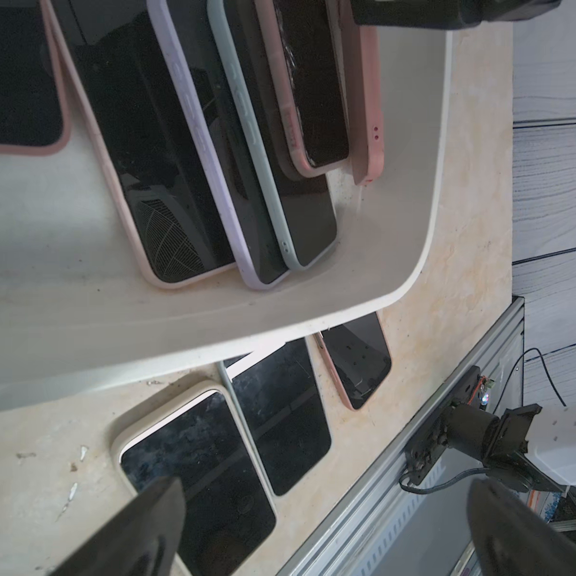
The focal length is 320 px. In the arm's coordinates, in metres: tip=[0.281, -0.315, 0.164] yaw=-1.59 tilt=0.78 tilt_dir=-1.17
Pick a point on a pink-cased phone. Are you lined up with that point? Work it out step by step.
Pink-cased phone: at (8, 149)
Spot straight below the gripper: (160, 360)
Offset right in the image ~ -0.055 m
Offset up in the image ~ 0.103 m
Image right, in the arm's axes = (cos(yaw), sin(yaw)) = (cos(-1.59), sin(-1.59)) = (-0.019, -1.000)
Image up, in the arm's axes = (-sin(yaw), cos(yaw)) = (1.000, -0.019)
Move = offset right * image right + offset up * image up = -0.055 * (-0.019, -1.000) + 0.103 * (1.000, -0.019) = (0.104, 0.053) m
New position = tip + move = (0.281, -0.315) + (0.104, 0.053) = (0.385, -0.262) m
Length of the move = sqrt(0.104**2 + 0.053**2) = 0.117 m
Lined up (within 0.02 m)? 0.117 >= 0.02, so no
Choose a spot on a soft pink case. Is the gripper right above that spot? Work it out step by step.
Soft pink case: at (277, 41)
Spot straight below the gripper: (160, 360)
Offset right in the image ~ 0.061 m
Offset up in the image ~ 0.168 m
Image right, in the arm's axes = (cos(yaw), sin(yaw)) = (cos(-1.59), sin(-1.59)) = (-0.019, -1.000)
Image up, in the arm's axes = (-sin(yaw), cos(yaw)) = (1.000, -0.019)
Move = offset right * image right + offset up * image up = 0.061 * (-0.019, -1.000) + 0.168 * (1.000, -0.019) = (0.167, -0.064) m
New position = tip + move = (0.281, -0.315) + (0.167, -0.064) = (0.448, -0.379) m
Length of the move = sqrt(0.167**2 + (-0.064)**2) = 0.179 m
Lined up (within 0.02 m)? 0.179 >= 0.02, so no
